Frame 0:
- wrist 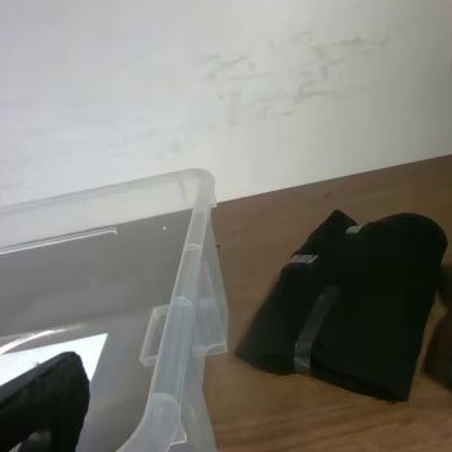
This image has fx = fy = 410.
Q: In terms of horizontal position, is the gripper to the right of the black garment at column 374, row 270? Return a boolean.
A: False
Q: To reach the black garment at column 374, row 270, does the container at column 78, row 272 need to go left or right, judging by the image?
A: Right.
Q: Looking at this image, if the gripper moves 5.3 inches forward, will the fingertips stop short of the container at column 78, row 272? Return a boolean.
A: True
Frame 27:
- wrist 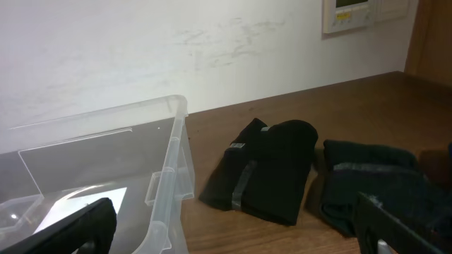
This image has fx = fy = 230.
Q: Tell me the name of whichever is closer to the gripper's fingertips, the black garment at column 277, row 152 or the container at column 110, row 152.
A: The black garment.
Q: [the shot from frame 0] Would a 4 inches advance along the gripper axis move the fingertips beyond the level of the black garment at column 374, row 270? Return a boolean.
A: False
